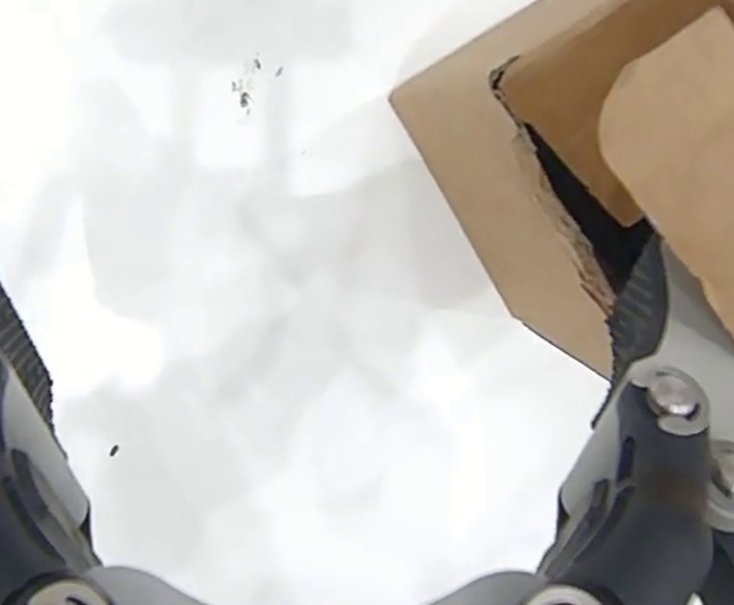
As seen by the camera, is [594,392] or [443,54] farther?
[594,392]

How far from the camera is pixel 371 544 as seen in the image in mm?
224

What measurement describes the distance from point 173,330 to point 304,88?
0.08m

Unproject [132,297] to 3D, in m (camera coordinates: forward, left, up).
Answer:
(0.193, 0.067, 0.001)

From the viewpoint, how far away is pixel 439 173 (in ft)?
0.63

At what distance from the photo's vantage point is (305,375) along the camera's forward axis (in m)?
0.21

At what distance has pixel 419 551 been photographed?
228mm

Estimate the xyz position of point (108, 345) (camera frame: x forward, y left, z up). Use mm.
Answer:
(195, 74, -13)

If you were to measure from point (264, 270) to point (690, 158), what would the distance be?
128 mm

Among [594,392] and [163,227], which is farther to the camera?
[594,392]

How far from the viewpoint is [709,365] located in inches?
3.70

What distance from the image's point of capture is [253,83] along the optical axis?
0.608ft

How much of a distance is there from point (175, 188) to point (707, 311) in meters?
0.14

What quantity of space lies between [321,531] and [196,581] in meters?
0.04

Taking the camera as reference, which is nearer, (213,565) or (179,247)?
(179,247)

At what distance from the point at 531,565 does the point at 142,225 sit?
6.46 inches

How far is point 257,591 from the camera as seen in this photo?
0.22 m

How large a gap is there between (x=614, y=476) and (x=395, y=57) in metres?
0.14

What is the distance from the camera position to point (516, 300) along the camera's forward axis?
0.20 m

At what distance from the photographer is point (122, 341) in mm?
195

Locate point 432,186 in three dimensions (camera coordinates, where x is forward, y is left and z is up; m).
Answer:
(0.203, -0.020, 0.034)
